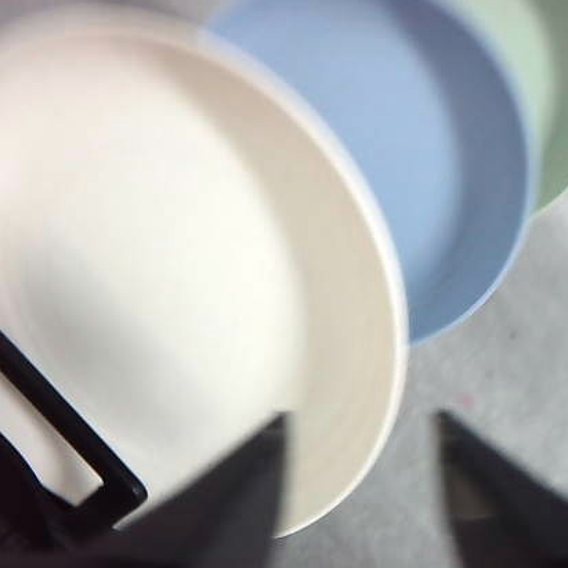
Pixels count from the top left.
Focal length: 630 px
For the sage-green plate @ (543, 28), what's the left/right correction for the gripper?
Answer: Right by 4.6 inches
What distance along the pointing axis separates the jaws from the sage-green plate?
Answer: 13.1 inches
